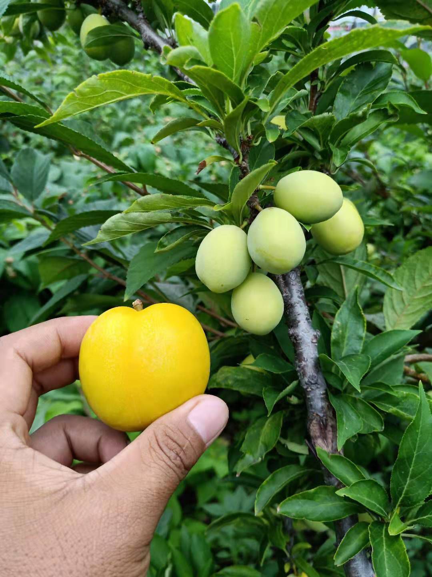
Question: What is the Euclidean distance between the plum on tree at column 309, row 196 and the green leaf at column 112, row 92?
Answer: The plum on tree at column 309, row 196 and the green leaf at column 112, row 92 sit about 94 mm from each other.

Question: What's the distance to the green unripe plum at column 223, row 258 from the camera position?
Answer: The camera sees the green unripe plum at column 223, row 258 at a depth of 289 mm.

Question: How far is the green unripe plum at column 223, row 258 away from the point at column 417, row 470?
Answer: The green unripe plum at column 223, row 258 and the point at column 417, row 470 are 132 mm apart.

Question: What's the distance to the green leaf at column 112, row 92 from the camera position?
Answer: Measured from the camera, the green leaf at column 112, row 92 is 271 mm away.

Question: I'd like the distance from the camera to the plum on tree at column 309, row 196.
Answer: The plum on tree at column 309, row 196 has a depth from the camera of 288 mm.

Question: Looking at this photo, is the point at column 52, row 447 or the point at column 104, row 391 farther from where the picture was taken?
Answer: From the camera's viewpoint, the farther of the point at column 52, row 447 and the point at column 104, row 391 is the point at column 52, row 447.

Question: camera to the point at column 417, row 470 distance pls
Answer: The point at column 417, row 470 has a depth from the camera of 302 mm.

